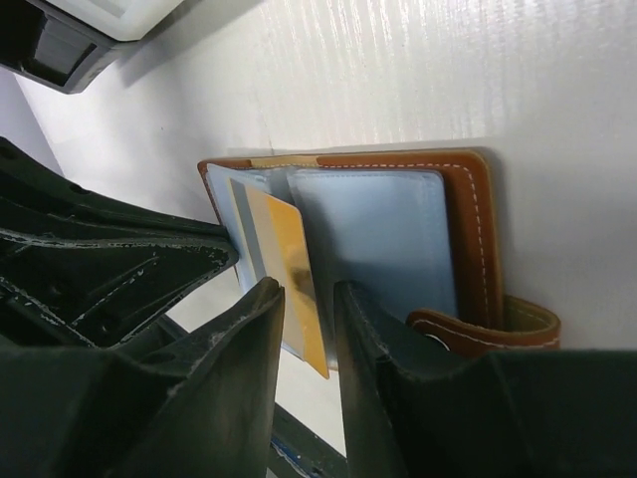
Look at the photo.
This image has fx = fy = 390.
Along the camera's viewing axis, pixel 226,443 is 7 centimeters out.
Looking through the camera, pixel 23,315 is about 16 centimeters away.
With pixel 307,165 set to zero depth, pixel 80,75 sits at 6 centimeters.
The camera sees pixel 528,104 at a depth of 8 centimeters.
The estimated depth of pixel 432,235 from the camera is 10 centimeters.
